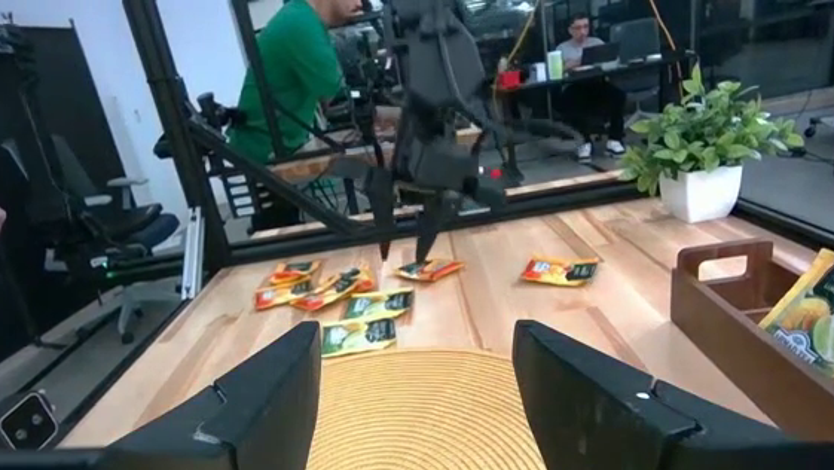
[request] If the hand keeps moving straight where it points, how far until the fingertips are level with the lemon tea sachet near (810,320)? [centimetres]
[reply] approx. 16.5 centimeters
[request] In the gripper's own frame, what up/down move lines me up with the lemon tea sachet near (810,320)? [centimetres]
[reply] down: 7.7 centimeters
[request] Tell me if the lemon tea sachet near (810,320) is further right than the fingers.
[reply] yes
